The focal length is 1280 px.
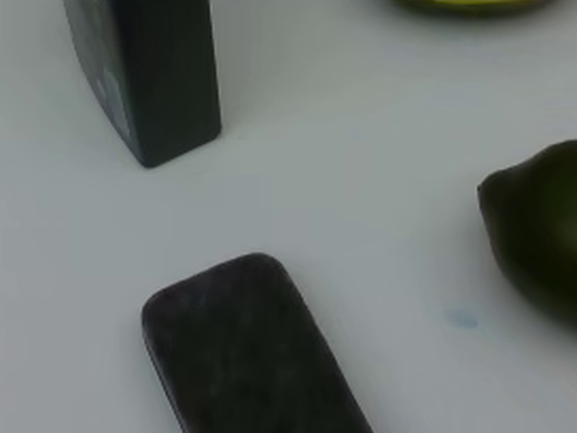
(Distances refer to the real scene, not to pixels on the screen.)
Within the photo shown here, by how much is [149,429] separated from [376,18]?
18.7cm

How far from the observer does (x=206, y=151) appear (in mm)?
468

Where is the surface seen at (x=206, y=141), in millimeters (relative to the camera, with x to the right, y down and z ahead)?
(-30, -27, 465)

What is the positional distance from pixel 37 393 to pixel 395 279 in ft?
0.409

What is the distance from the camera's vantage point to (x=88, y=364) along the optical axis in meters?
0.425

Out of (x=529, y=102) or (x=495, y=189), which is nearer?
(x=495, y=189)

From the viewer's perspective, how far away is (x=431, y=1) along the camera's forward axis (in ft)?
1.583

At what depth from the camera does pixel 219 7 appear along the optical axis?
1.662ft

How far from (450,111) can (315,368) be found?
12.4 centimetres

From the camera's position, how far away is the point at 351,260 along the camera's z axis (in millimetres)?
444

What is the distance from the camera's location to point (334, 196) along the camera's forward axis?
0.458 m

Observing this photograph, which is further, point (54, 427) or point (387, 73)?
point (387, 73)

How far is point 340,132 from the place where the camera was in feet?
1.551

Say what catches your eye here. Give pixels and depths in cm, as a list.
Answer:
- eraser (281,431): 39.3 cm

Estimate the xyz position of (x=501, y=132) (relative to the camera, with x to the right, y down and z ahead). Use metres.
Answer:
(0.077, -0.031, 0.471)

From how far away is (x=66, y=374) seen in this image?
0.423 m

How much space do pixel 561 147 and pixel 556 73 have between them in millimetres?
84
